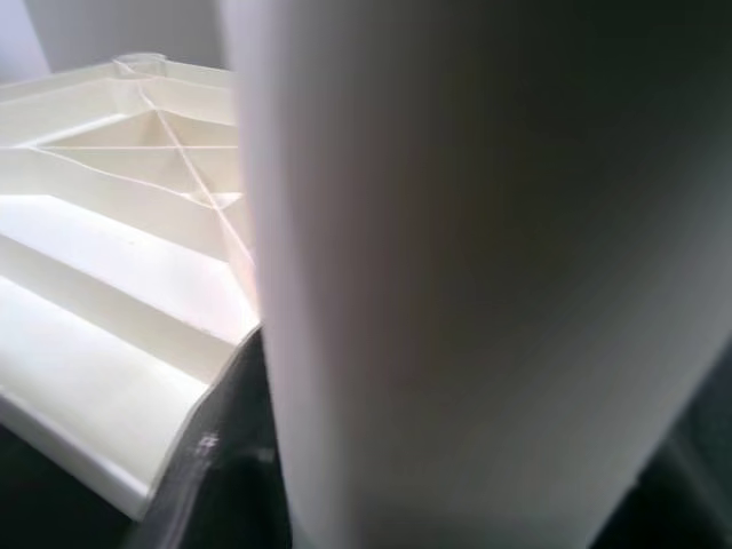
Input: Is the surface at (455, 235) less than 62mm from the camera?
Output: Yes.
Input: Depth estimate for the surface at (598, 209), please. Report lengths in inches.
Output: 1.8in.
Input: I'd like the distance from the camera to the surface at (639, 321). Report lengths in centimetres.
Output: 5.3cm.
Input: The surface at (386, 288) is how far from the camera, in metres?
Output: 0.053m.
